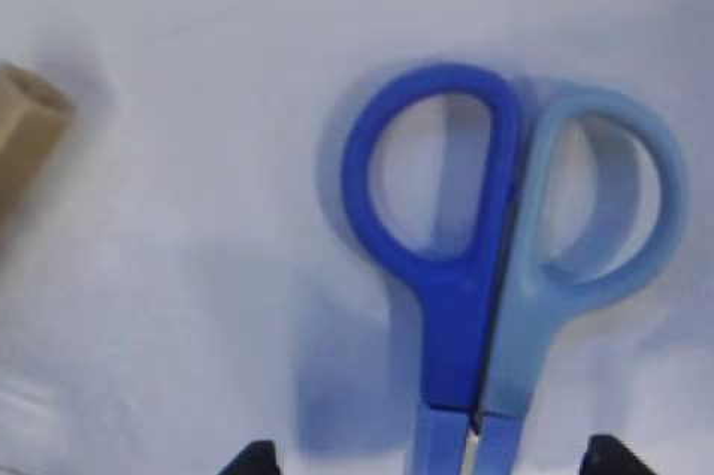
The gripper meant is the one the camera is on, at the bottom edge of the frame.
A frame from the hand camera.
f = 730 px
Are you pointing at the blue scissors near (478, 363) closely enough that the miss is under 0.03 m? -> Yes.
